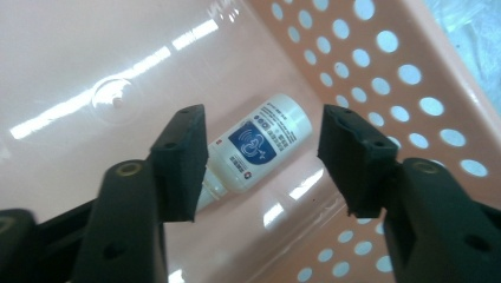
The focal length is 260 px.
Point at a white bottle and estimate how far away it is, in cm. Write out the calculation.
Position in the image: (253, 147)
Opposite edges: (227, 131), (263, 176)
Apparent size = sqrt((263 - 227)^2 + (176 - 131)^2) = 58 px
True size: about 3.2 cm
Distance from the camera = focal length * true size / apparent size = 260 * 3.2 / 58 = 14.3 cm
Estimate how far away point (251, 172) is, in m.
0.138
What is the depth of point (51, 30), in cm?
13.9
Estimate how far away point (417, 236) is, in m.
0.060
